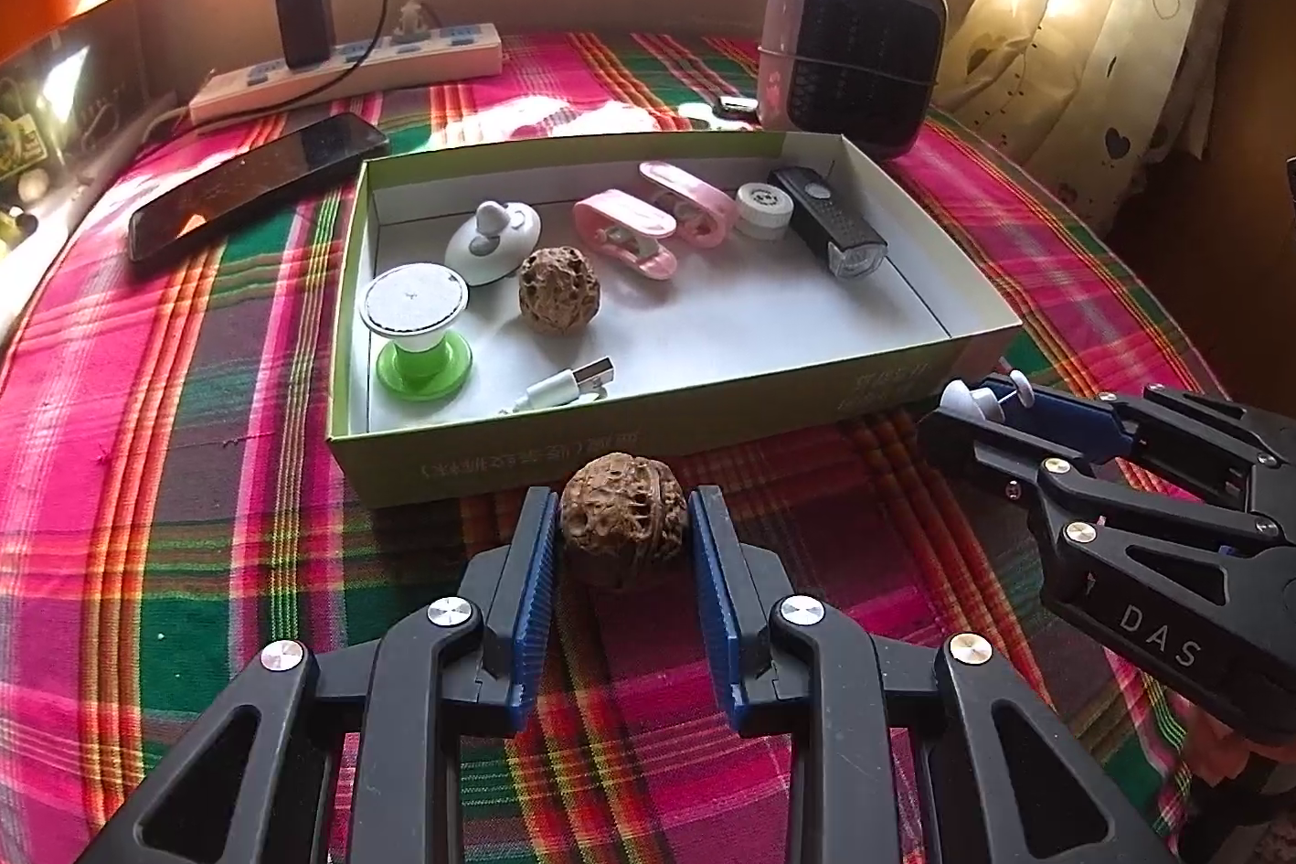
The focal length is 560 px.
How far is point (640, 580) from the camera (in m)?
0.11
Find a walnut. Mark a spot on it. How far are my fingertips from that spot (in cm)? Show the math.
Where the fingertips would meet: at (620, 507), depth: about 13.1 cm
Walnut: at (623, 512), depth: about 10.7 cm
Ahead = object depth - fingertip depth = 10.7 - 13.1 = -2.4 cm
Right of the fingertips: about 0.1 cm
Down from the fingertips: about -0.5 cm
Straight-line distance = sqrt(ahead^2 + right^2 + down^2) = sqrt((-2.4)^2 + 0.1^2 + (-0.5)^2) = 2.5 cm
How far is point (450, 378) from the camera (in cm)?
17.9
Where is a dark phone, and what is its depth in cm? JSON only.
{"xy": [248, 186], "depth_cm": 24.6}
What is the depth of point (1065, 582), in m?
0.08
